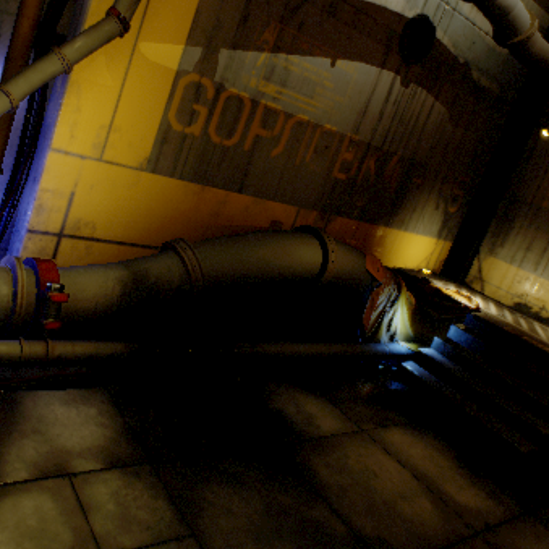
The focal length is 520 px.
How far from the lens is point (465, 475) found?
6804 mm

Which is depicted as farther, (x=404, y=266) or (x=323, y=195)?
(x=404, y=266)

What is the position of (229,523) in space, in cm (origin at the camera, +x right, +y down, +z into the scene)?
(-40, 194, 444)

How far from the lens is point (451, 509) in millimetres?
5998

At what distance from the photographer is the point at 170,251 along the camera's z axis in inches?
254

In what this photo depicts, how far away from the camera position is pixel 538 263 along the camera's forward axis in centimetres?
1133

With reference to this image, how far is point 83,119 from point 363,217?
18.9ft

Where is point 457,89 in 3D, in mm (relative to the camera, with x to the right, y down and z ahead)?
(3450, -3602, 10094)

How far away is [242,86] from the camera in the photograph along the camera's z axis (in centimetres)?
703

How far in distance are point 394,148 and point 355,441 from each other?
5.45 m

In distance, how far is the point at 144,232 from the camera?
7.09m

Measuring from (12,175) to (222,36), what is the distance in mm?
3266

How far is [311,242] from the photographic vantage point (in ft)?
25.3

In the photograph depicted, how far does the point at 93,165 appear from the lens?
616 centimetres

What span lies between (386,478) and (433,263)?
703 cm

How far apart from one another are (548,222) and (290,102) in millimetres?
6423

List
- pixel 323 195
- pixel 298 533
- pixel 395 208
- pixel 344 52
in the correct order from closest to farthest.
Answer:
pixel 298 533
pixel 344 52
pixel 323 195
pixel 395 208

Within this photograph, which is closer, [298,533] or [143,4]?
[298,533]

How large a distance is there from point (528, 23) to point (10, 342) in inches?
350

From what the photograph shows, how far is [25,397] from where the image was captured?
15.5ft

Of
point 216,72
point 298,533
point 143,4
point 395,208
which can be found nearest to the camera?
point 298,533

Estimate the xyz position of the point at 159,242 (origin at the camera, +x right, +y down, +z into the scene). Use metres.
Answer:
(-1.68, -0.50, 7.32)
